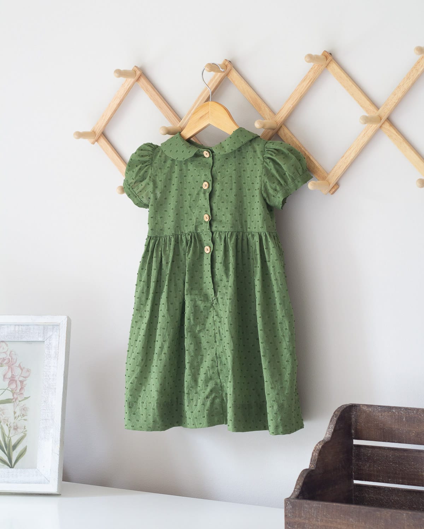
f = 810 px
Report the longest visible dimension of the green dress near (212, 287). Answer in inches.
About 18.1 in.
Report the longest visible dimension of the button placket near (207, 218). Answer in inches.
About 9.7 in.
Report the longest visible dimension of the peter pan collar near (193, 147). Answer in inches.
About 6.4 in.
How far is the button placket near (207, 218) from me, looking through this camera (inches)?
It's 52.5 in away.
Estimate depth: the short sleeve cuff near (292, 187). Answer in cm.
Roughly 128.6 cm from the viewpoint.
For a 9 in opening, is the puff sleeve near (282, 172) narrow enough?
yes
